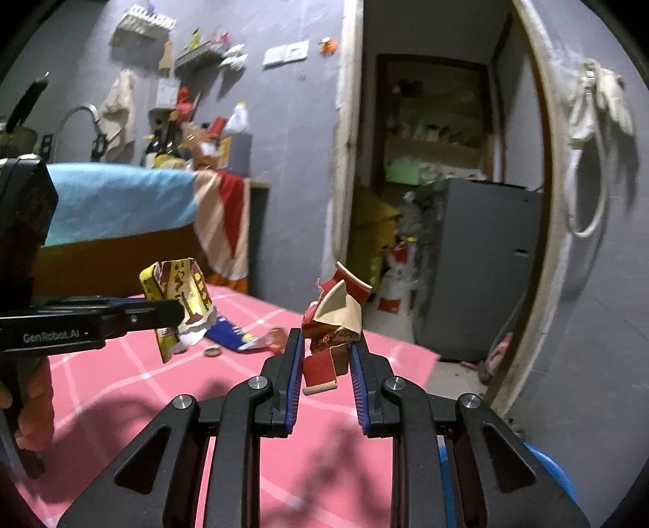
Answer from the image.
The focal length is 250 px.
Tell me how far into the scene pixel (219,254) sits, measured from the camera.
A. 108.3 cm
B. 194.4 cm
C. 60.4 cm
C
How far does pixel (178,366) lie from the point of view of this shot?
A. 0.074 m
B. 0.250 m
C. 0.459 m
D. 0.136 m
B
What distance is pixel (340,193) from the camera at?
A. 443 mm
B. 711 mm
B
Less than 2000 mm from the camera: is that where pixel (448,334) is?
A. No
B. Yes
B
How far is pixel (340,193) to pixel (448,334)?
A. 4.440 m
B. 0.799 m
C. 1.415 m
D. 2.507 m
B
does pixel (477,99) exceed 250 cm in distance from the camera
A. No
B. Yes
A
